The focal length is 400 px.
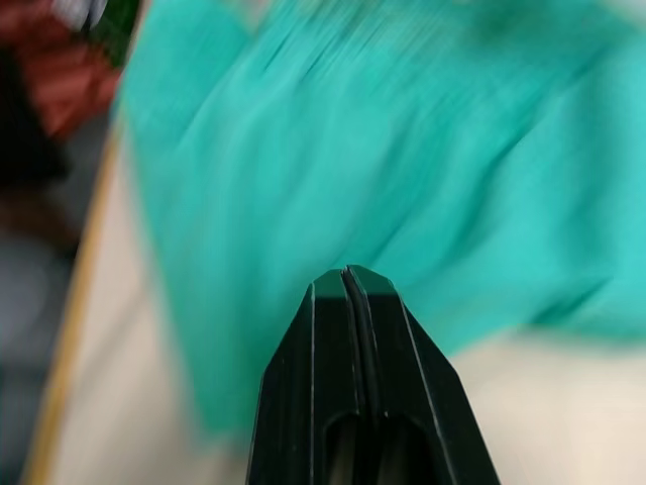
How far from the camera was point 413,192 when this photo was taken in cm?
12.5

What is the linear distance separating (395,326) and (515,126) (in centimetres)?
11.2

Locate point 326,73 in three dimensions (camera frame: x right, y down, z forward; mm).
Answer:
(1, -69, 163)

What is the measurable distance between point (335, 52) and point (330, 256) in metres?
0.102

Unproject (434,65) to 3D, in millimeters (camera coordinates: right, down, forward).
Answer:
(46, -72, 162)

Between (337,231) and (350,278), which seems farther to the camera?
(337,231)

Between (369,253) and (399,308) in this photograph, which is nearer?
(399,308)

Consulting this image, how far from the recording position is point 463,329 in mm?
102

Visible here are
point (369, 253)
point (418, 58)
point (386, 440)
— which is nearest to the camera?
point (386, 440)

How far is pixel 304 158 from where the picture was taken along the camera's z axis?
0.448ft

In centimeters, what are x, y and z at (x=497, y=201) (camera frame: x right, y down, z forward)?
(5.4, -1.2, 12.3)

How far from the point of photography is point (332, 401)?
5.7 cm

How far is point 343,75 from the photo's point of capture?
0.163 meters

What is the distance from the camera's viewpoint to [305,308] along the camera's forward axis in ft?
0.244

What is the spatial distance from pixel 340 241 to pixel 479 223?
0.043 m

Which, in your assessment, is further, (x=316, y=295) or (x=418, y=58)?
(x=418, y=58)

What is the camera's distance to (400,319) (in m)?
0.070

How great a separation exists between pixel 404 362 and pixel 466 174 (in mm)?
85

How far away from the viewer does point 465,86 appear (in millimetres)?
155

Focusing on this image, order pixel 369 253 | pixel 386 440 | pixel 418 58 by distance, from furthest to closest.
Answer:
pixel 418 58 → pixel 369 253 → pixel 386 440

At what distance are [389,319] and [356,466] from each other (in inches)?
0.93

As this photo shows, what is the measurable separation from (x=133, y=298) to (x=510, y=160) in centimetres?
13.4

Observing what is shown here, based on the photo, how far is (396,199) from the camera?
4.88 inches
